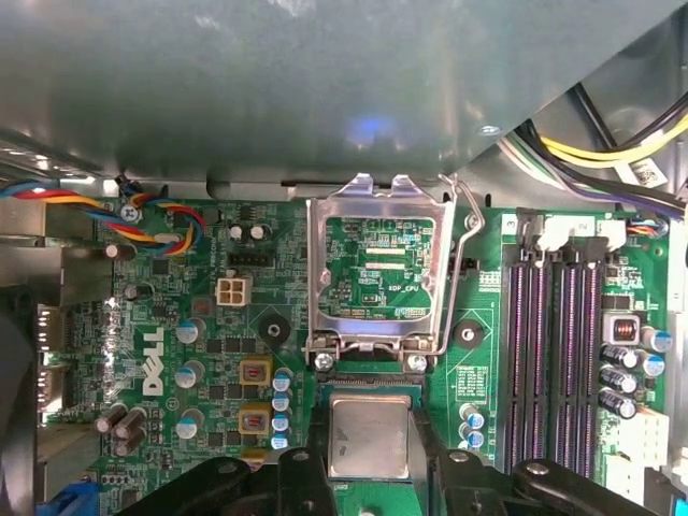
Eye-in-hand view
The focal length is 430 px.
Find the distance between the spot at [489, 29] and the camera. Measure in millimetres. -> The camera is 54mm from the spot at [489, 29].
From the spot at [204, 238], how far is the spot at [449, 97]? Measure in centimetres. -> roughly 11cm
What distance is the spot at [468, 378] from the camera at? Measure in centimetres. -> The depth is 17cm.
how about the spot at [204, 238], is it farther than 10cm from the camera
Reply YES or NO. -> YES.
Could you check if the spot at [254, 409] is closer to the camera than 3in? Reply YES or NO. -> NO.
